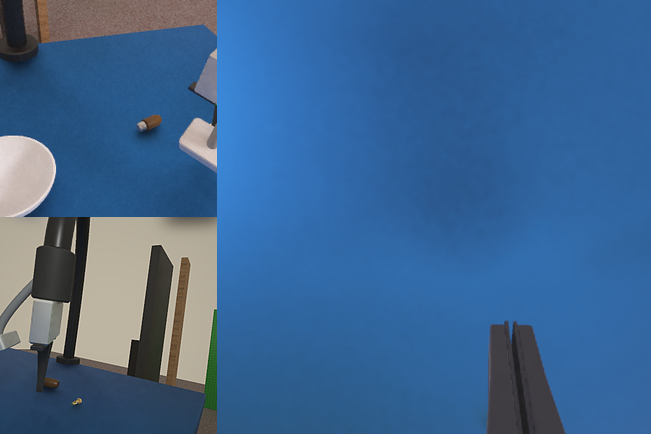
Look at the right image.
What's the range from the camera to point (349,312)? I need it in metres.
0.105 metres.
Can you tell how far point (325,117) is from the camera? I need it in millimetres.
83 millimetres.
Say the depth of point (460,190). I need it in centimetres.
9.2 centimetres.
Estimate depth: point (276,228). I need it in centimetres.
9.3 centimetres.
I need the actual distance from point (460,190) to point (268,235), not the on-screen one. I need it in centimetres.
4.3 centimetres.
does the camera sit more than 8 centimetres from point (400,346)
Yes.
